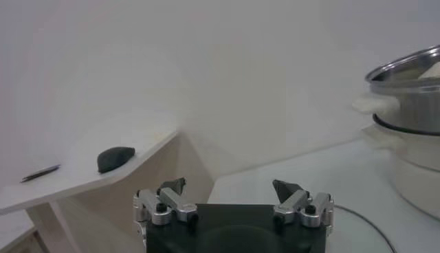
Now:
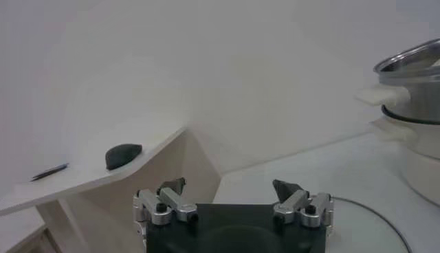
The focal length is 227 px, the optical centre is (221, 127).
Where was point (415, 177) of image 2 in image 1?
[404, 185]
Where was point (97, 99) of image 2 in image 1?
[90, 100]
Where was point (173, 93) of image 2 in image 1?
[168, 95]
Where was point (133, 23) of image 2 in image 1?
[129, 24]
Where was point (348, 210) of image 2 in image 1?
[339, 216]
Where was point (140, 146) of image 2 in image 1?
[133, 149]
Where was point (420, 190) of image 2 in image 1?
[408, 198]
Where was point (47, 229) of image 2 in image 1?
[36, 232]
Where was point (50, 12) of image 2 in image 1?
[44, 12]
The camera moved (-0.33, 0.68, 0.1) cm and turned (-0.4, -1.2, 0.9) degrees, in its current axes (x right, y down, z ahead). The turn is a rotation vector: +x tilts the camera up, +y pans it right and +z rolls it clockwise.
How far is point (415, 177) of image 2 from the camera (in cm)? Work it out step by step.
Same point in image 1: (404, 185)
Lens distortion: small
Corrected for the turn = (404, 185) rotated by (0.4, 1.2, -0.9) degrees = (413, 181)
Shift in y = 181 - 177 = 4 px, too small to triangulate
Depth: about 35.6 cm
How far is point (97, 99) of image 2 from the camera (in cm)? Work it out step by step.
Same point in image 1: (90, 100)
Lens distortion: small
Corrected for the turn = (90, 100) rotated by (0.4, 1.2, -0.9) degrees = (96, 101)
Shift in y = 101 - 99 = 2 px, too small to triangulate
Depth: about 77.4 cm
